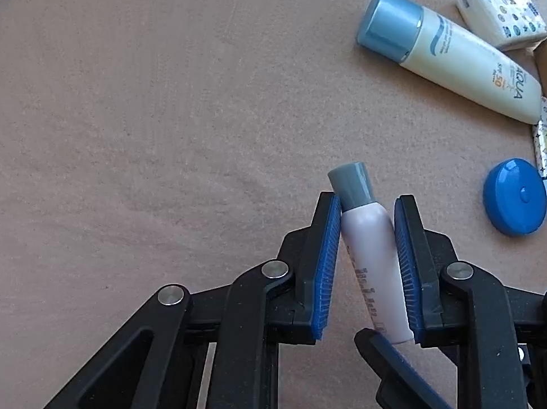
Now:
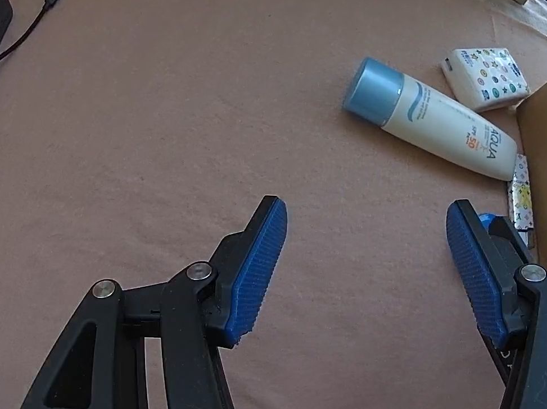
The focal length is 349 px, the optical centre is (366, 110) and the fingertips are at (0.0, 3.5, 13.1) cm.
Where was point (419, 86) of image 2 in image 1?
[440, 19]
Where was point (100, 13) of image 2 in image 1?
out of view
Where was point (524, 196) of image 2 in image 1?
out of view
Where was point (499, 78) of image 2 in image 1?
[519, 16]
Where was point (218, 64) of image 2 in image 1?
[215, 1]
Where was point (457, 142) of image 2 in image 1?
[483, 79]
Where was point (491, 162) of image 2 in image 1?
[518, 103]
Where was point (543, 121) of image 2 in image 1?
out of view
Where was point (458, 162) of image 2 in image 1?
[483, 103]
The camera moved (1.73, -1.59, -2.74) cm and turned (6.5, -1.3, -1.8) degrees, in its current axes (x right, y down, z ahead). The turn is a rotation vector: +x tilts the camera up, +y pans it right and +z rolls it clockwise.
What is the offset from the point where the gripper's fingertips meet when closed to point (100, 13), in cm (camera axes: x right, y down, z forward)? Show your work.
In image 1: out of view, so can't triangulate
Depth by eye ≈ 21.5 cm
Right of the camera ≈ -21.6 cm
Down from the camera ≈ -8.0 cm
Offset = (right, down, depth) - fingertips = (-21.6, -8.0, 21.5) - (0.0, 3.5, 13.1) = (-21.6, -11.5, 8.4) cm
Would the fingertips close on that exact spot? no
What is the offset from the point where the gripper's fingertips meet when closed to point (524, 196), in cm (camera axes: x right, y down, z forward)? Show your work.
In image 1: out of view, so can't triangulate
Depth by eye ≈ 27.5 cm
Right of the camera ≈ 13.8 cm
Down from the camera ≈ 7.5 cm
Offset = (right, down, depth) - fingertips = (13.8, 7.5, 27.5) - (0.0, 3.5, 13.1) = (13.8, 4.0, 14.4) cm
Would the fingertips close on that exact spot? no
